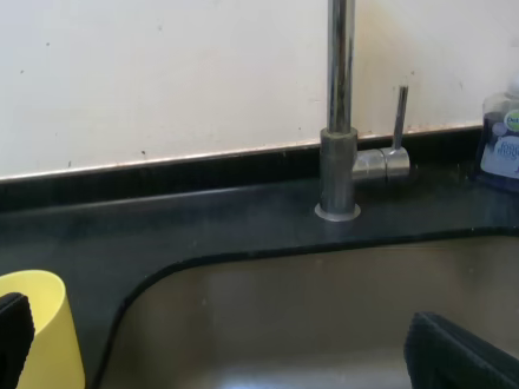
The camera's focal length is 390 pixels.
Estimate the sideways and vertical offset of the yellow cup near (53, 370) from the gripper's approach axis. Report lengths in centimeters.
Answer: Shift 9.8 cm to the left and 12.3 cm down.
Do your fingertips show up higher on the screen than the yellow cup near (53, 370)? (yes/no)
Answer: Yes.
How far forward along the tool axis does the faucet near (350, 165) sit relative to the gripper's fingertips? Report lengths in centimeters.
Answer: Close to 27.2 cm.
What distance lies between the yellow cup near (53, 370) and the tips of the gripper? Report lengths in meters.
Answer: It's 0.174 m.
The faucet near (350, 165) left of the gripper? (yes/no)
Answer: No
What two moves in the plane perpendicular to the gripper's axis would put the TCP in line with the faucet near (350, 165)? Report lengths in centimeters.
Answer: The sideways and vertical offset from the gripper's axis to the faucet near (350, 165) is 12.3 cm to the right and 8.2 cm down.
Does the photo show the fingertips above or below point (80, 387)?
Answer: The fingertips appear above point (80, 387) in the photo.
